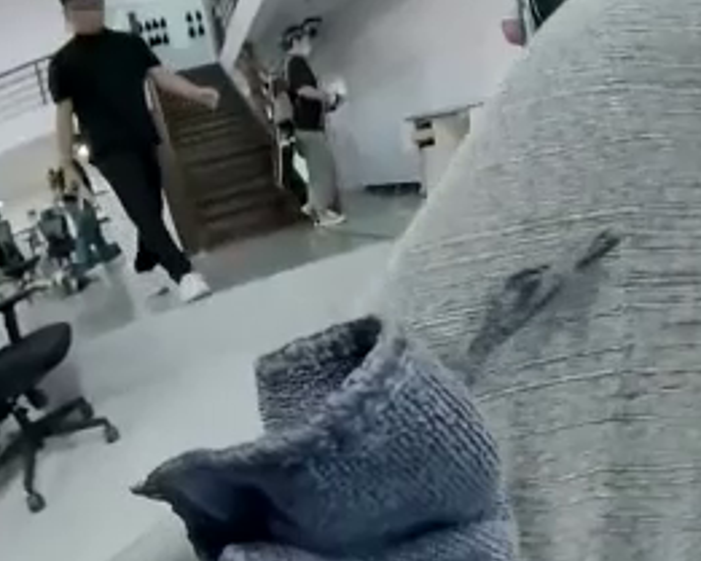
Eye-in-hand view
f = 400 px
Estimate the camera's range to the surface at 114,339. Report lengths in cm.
189.2 centimetres.

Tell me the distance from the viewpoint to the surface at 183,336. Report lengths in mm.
2024 millimetres.

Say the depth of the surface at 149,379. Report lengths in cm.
196.1 centimetres.

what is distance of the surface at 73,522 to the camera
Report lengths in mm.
1054 millimetres.

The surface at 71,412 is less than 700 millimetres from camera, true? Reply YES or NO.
NO.

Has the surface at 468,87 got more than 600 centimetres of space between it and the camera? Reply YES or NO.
NO.

